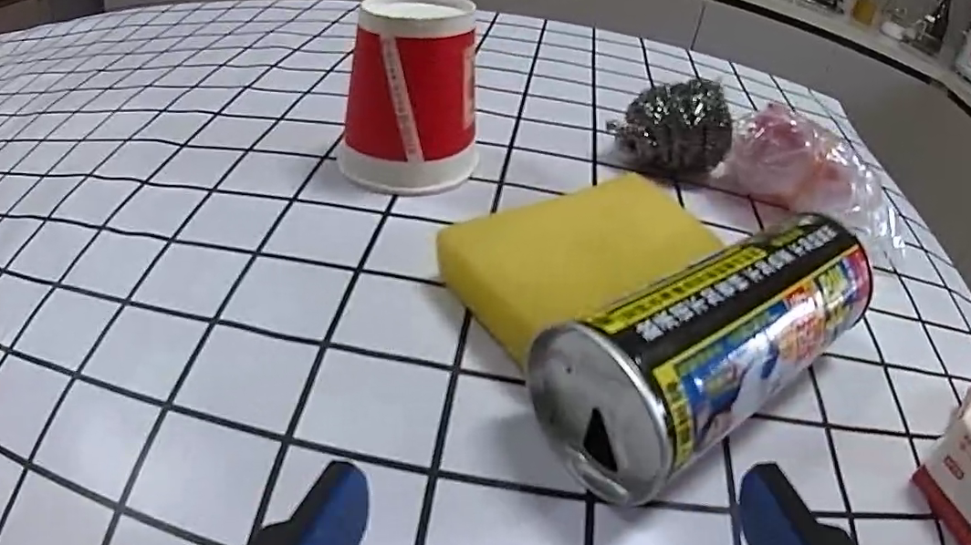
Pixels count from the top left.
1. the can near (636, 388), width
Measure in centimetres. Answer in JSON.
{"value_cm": 4.5}
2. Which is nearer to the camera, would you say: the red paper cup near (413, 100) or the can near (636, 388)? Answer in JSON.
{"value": "can"}
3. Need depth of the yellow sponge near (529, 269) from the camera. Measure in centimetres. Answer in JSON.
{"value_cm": 18.3}
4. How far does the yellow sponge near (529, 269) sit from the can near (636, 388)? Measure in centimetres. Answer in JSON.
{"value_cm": 7.3}
